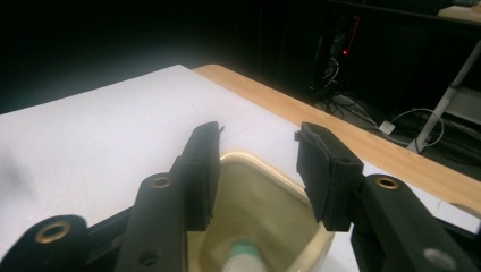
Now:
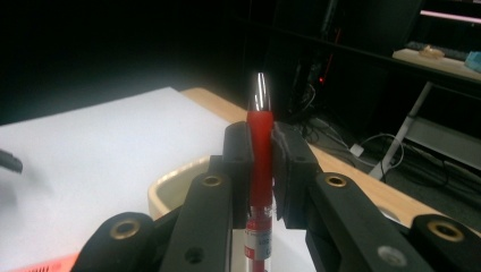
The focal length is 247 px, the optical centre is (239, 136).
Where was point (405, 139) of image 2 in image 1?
[445, 114]
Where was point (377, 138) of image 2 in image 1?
[410, 114]
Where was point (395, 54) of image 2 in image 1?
[441, 12]
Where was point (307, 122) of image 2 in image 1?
[330, 100]
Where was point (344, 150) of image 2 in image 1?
[372, 128]
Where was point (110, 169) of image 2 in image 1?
[109, 166]
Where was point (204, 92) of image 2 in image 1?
[220, 68]
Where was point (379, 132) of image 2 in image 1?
[412, 106]
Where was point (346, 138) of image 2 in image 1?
[374, 115]
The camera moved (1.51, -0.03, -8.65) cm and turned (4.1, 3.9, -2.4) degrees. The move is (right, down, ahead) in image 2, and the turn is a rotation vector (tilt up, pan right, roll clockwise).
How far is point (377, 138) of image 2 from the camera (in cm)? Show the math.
Same point in image 1: (410, 114)
Lens distortion: small
Corrected for the turn = (410, 114) rotated by (-4.1, -3.9, 2.4) degrees = (386, 139)
Parallax in x = 386 - 377 = 9 px, too small to triangulate
Estimated depth ≈ 164.4 cm
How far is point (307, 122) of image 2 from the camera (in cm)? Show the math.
Same point in image 1: (330, 100)
Lens distortion: small
Corrected for the turn = (330, 100) rotated by (-4.1, -3.9, 2.4) degrees = (312, 122)
Parallax in x = 312 - 307 = 5 px, too small to triangulate
Estimated depth ≈ 196.8 cm
